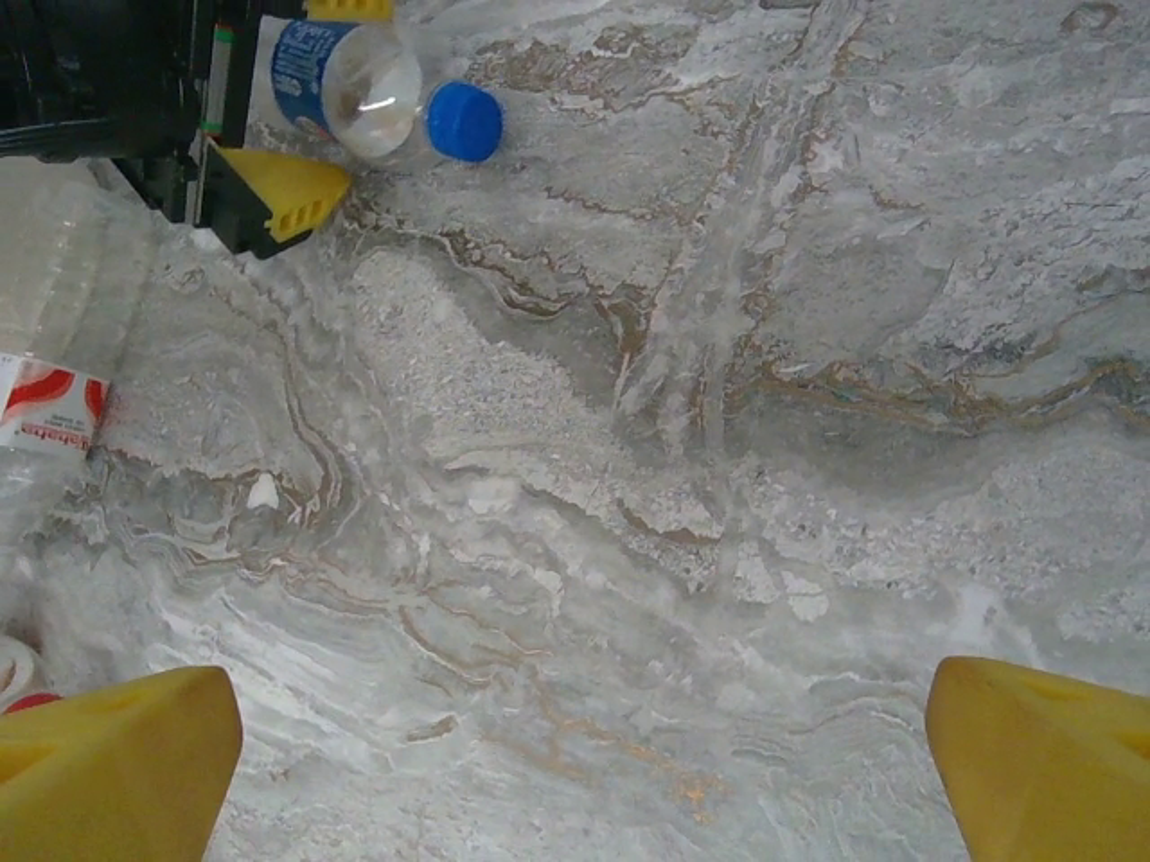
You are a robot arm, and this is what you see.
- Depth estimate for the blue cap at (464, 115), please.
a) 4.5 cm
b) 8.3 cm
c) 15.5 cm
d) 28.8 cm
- d
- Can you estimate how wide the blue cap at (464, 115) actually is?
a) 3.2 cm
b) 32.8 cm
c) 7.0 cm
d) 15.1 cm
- a
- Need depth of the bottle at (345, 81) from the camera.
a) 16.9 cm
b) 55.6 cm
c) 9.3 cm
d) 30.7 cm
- d
